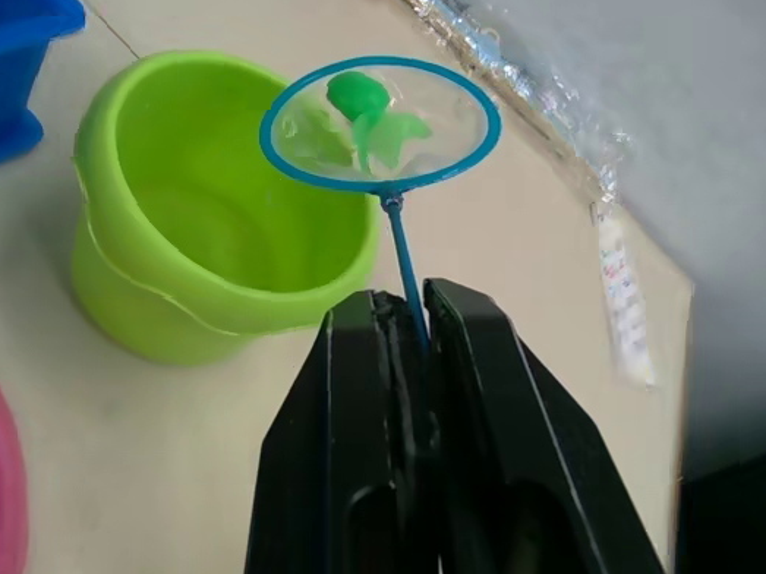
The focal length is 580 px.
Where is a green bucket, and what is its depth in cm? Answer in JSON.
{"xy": [223, 248], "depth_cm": 29.2}
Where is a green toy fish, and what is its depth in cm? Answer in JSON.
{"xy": [380, 131], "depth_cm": 19.3}
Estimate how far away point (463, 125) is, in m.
0.199
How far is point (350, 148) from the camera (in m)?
0.187
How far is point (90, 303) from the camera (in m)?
0.253
